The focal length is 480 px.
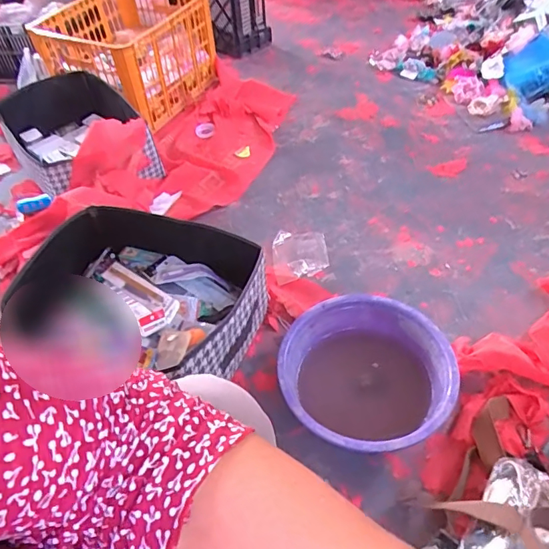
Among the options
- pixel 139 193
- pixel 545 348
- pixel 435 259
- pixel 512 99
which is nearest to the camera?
pixel 545 348

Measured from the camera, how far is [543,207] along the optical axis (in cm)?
121.2

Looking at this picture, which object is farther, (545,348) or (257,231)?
(257,231)

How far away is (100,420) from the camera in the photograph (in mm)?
255

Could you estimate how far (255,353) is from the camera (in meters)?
0.998

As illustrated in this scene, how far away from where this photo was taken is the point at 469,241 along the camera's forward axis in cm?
115.3

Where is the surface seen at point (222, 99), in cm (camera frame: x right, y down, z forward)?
(-17.7, -58.8, 162.8)

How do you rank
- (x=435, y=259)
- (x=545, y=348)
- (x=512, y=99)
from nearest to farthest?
(x=545, y=348)
(x=435, y=259)
(x=512, y=99)

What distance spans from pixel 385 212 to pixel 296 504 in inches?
42.77

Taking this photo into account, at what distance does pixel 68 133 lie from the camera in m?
1.539

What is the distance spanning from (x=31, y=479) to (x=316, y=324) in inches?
28.44

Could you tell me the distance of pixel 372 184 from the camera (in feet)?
4.379

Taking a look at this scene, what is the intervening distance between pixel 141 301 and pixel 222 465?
794 mm

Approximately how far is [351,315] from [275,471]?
0.679m

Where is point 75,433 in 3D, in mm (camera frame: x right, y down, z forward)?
(-100, 80, 243)

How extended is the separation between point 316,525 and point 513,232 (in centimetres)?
111.5

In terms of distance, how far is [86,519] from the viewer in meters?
0.256

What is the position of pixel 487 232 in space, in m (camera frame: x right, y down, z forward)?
(0.520, -0.103, 1.179)

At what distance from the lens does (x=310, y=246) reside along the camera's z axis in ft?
3.835

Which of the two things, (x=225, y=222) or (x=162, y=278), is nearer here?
(x=162, y=278)

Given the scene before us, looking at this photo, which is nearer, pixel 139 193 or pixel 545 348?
pixel 545 348

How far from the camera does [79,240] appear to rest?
109.3 cm

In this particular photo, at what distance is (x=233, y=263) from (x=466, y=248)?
556 mm
